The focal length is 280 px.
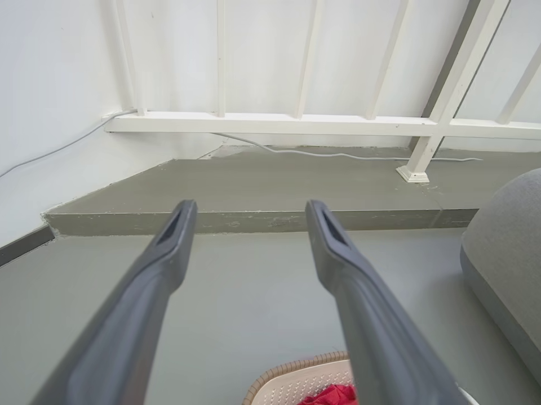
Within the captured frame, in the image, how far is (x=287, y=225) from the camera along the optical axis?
0.726m

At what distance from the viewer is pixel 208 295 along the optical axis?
1.886 feet

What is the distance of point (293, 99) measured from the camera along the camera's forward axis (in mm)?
909

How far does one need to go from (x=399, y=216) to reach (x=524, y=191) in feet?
0.927

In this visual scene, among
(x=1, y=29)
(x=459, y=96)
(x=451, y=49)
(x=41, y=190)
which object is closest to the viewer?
(x=1, y=29)

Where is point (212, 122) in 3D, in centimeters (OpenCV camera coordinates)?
(-14.2, -19.5, 65.0)

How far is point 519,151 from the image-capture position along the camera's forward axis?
113.6 cm

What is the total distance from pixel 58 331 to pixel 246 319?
0.359m

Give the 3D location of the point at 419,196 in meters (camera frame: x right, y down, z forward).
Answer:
(0.413, -0.018, 0.807)

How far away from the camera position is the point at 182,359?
0.475 meters

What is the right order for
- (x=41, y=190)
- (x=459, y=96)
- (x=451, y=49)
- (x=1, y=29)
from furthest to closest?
(x=451, y=49) → (x=459, y=96) → (x=41, y=190) → (x=1, y=29)

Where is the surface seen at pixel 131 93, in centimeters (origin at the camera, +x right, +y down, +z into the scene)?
(-32.6, -25.6, 59.9)

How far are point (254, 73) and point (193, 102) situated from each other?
215 mm

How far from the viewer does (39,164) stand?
526 millimetres

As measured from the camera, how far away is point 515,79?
88.1 cm

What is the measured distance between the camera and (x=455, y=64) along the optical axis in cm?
69.0

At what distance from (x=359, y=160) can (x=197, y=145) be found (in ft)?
1.748

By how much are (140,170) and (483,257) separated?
2.741 feet

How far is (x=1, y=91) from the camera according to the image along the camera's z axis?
41.8cm

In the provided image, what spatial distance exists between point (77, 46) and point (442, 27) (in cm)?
99.0

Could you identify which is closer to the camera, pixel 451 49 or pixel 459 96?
pixel 459 96

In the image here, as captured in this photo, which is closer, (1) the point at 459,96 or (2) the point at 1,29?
(2) the point at 1,29
